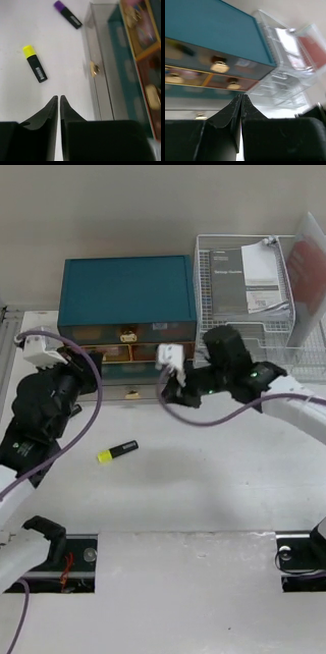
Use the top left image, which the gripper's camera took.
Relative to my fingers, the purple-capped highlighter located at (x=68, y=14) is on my right.
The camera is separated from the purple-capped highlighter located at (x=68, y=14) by 38.3 cm.
